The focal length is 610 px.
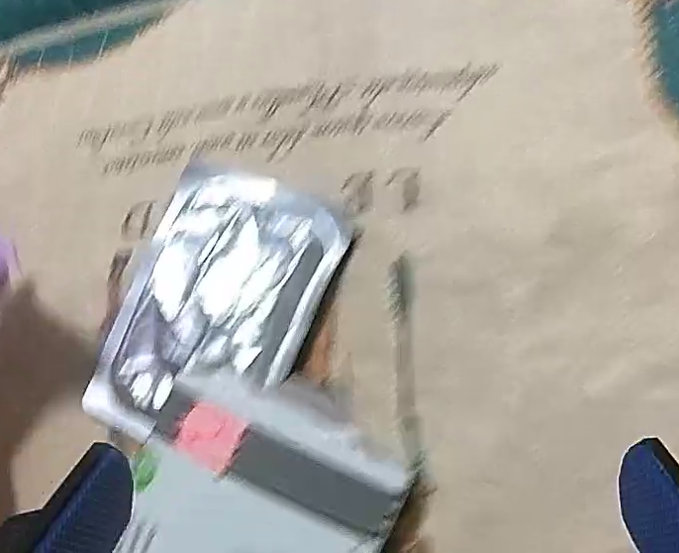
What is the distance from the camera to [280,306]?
191mm

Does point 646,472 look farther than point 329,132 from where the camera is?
No

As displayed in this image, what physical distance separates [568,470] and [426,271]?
0.248ft

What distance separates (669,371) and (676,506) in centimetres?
9.2

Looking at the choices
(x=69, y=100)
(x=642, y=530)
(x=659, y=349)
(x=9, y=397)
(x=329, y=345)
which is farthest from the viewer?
(x=69, y=100)

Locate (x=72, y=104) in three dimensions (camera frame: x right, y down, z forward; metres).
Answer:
(-0.121, -0.077, 0.248)

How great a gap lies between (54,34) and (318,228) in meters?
0.18

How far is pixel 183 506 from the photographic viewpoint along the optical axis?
0.16 metres

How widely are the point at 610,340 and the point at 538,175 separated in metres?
0.06

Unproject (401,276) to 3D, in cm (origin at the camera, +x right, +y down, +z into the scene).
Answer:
(2.0, 0.0, 19.2)

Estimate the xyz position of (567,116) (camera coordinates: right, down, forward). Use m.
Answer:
(0.077, -0.055, 0.193)

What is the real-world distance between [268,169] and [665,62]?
0.495 ft

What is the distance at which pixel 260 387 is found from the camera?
171mm

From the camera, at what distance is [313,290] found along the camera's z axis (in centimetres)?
19.2

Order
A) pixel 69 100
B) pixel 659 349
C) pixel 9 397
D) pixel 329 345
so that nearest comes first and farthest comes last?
pixel 659 349
pixel 329 345
pixel 9 397
pixel 69 100

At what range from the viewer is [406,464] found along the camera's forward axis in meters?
0.17

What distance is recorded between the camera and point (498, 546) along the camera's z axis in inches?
6.29

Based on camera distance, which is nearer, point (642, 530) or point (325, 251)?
point (642, 530)

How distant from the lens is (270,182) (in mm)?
210

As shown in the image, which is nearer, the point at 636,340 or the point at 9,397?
the point at 636,340

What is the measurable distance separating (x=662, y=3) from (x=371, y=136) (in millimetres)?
128

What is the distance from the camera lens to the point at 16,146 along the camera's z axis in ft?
0.82

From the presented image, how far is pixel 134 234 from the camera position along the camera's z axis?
0.22 metres
